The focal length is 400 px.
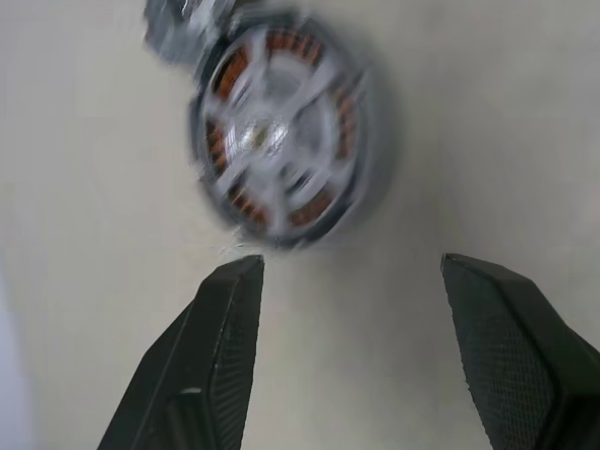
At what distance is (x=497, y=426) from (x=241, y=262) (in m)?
0.06

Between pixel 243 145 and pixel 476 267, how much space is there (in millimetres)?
101

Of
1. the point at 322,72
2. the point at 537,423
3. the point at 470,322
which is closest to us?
the point at 537,423

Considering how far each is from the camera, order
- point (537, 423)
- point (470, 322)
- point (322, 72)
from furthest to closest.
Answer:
1. point (322, 72)
2. point (470, 322)
3. point (537, 423)

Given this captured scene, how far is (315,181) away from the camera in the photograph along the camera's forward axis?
0.14 meters

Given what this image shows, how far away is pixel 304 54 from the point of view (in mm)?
135

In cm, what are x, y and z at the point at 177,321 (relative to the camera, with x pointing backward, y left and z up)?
(-6.9, 2.1, -1.7)

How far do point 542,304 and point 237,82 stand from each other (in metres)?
0.13

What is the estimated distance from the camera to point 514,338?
6.7 centimetres

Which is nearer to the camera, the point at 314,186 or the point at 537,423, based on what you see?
the point at 537,423

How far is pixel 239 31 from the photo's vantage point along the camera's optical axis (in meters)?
0.15

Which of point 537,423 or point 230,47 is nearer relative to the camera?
point 537,423

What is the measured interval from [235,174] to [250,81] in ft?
0.12

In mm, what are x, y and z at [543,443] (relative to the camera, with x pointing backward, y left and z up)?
(-60, -38, -34)

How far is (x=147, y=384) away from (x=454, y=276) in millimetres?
72

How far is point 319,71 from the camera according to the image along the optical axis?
133mm

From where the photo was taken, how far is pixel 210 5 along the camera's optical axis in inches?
6.32

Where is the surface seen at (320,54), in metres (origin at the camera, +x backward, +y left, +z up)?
(-0.133, -0.007, 0.056)

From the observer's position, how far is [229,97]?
15.7cm

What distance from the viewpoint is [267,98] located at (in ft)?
0.48

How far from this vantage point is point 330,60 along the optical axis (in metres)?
0.13

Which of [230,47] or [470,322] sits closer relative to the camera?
[470,322]

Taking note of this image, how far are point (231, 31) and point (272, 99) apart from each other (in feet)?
0.11
